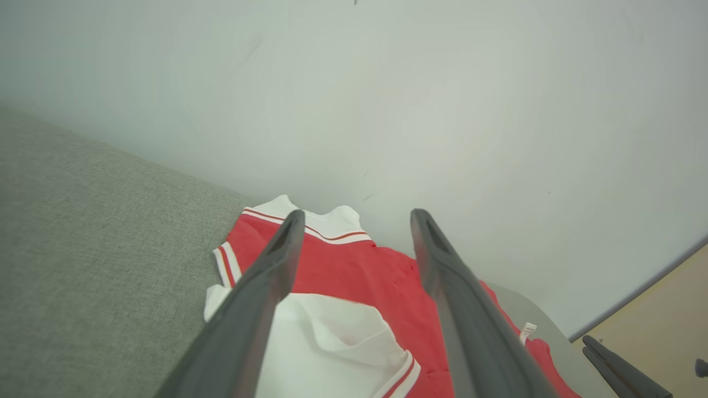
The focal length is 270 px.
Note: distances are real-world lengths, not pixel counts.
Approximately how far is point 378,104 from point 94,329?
400 millimetres

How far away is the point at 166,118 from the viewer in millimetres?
359

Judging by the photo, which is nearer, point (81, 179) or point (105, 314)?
point (105, 314)

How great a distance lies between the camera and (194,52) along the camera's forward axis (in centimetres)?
32.9

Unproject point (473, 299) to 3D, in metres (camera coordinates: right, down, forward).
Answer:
(0.030, 0.022, 0.067)

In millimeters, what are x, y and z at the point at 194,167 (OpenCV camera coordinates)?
(-244, -67, 400)

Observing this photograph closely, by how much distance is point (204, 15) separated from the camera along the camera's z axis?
31.2cm

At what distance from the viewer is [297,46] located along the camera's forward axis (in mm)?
350

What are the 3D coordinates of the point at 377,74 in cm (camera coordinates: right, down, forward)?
(3.3, -20.2, 39.0)

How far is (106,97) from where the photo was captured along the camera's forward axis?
0.33 metres

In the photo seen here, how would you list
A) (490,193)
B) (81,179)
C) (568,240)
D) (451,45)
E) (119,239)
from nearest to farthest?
(119,239), (81,179), (451,45), (490,193), (568,240)

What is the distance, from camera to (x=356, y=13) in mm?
345

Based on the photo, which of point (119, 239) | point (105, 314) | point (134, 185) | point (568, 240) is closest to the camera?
point (105, 314)

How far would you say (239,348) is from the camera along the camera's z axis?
60 millimetres

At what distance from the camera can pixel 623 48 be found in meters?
0.46

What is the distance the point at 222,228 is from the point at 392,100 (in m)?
0.31

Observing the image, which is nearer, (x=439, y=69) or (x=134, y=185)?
(x=134, y=185)

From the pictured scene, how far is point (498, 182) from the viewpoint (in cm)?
54.8

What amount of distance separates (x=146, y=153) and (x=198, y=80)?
0.13m

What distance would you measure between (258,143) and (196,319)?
30.0 centimetres

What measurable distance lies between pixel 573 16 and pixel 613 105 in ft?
0.74

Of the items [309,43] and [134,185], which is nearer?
[134,185]

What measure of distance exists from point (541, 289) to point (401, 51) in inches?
31.85
